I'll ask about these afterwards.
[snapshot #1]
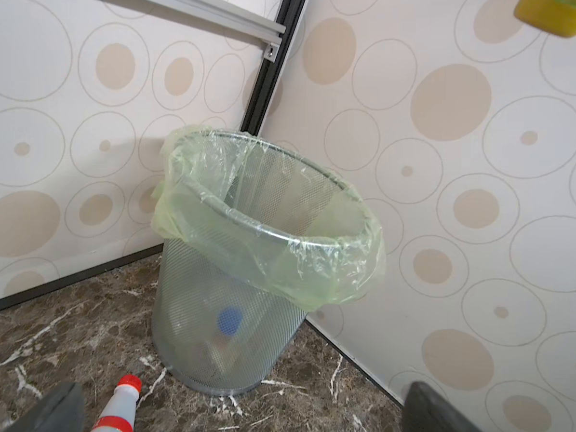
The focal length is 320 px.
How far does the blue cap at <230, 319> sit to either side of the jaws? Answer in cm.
left 1.1 cm
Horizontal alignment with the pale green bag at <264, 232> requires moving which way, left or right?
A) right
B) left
A) right
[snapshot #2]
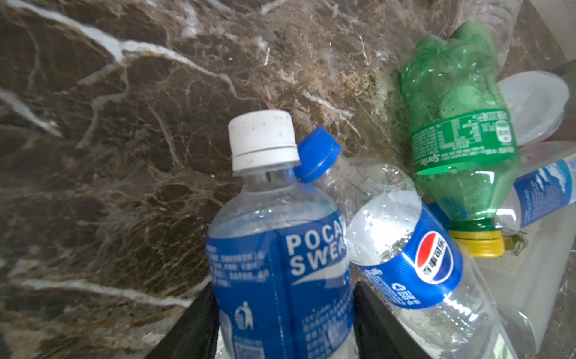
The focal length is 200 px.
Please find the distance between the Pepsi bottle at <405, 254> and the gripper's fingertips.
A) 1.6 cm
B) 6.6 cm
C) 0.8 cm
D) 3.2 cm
B) 6.6 cm
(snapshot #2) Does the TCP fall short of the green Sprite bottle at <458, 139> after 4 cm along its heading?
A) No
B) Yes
B) Yes
